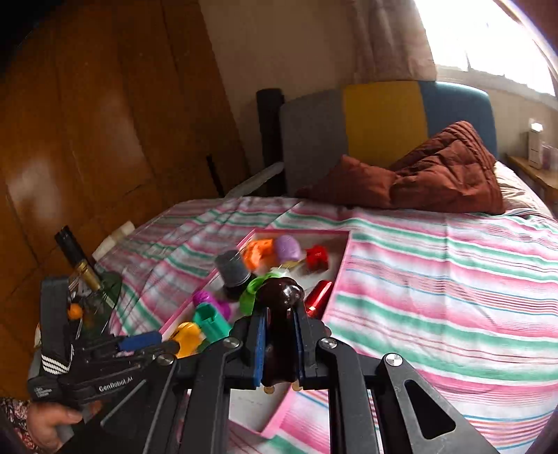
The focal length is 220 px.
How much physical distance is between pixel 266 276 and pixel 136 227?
3.135 feet

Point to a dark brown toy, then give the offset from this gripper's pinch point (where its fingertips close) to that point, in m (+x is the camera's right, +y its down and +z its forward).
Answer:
(280,314), offset (0.001, -0.002, -0.028)

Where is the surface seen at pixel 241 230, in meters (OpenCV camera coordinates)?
(-0.083, -0.032, 0.494)

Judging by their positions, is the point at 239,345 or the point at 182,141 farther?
the point at 182,141

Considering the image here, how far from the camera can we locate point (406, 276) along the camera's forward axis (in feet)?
0.831

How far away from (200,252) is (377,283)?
1.213 ft

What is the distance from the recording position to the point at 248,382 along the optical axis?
0.206ft

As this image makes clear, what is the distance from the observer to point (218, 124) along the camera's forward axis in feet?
4.206

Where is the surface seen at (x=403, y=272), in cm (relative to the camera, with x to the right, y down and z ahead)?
(17.6, 3.9, 26.1)

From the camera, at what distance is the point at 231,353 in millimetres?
73

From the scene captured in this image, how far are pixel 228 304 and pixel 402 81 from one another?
3.537 feet

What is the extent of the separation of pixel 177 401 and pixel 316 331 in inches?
2.56

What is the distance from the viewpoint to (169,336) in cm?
24.2

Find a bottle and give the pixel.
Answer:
[82,269]

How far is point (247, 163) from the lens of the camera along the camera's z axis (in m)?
1.604

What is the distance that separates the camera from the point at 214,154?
1.301 meters

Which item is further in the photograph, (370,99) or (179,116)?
(179,116)

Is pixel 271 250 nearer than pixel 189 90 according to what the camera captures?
Yes

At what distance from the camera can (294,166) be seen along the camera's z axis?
1.090 m
